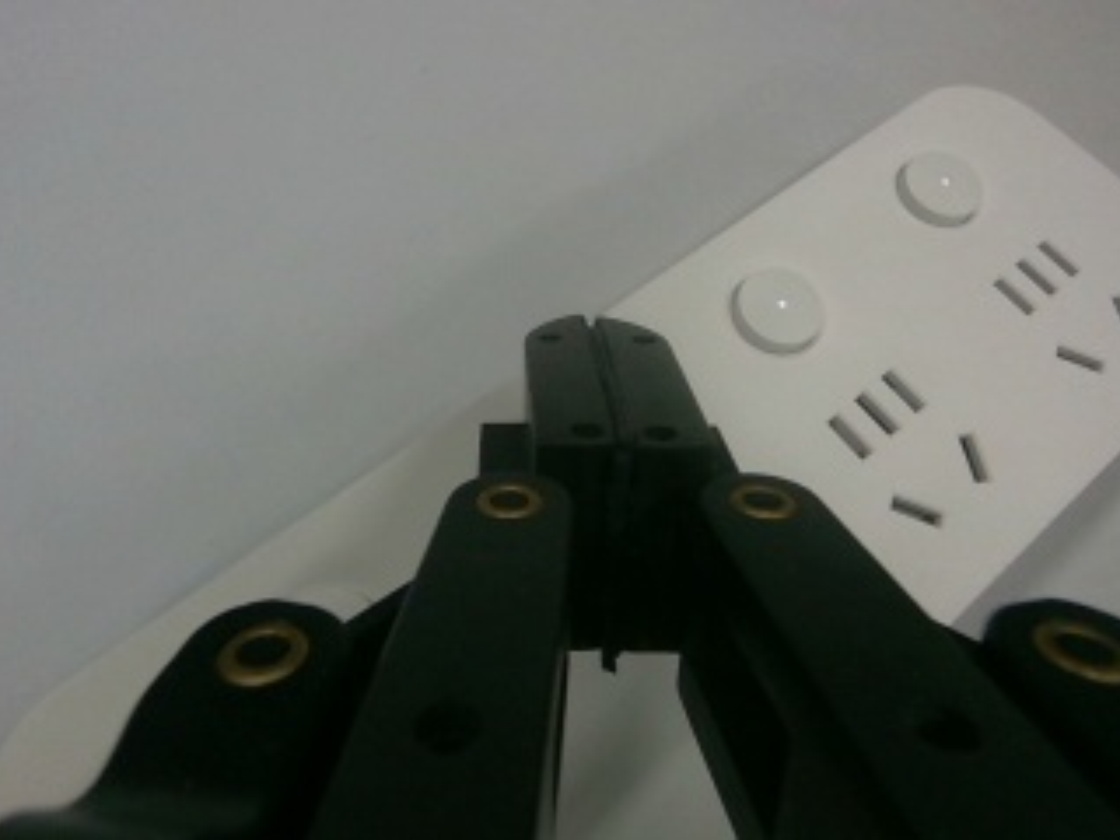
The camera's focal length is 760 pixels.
Operator: How wide do my fingers need to spread to hold the round button located at 939,187?
Robot: The round button located at 939,187 is roughly 1.4 cm across.
Operator: Estimate the distance between the camera and the power strip located at 953,313.
Robot: By my estimate, the power strip located at 953,313 is 12.6 cm from the camera.
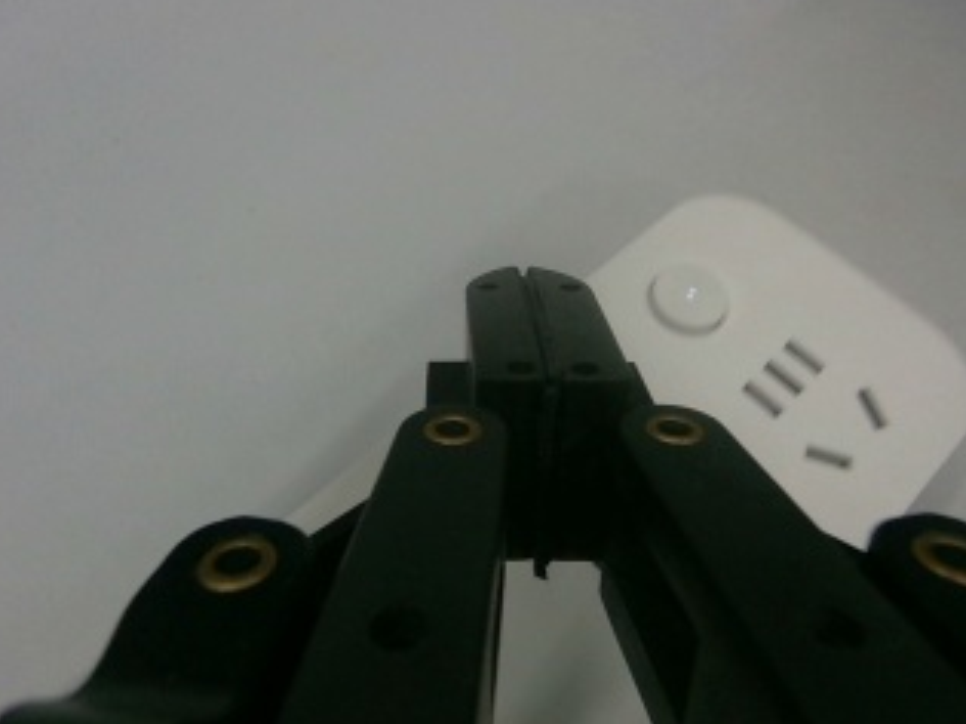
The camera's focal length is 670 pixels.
Operator: Estimate the distance between the camera and the round button located at 688,296.
Robot: By my estimate, the round button located at 688,296 is 12.8 cm from the camera.
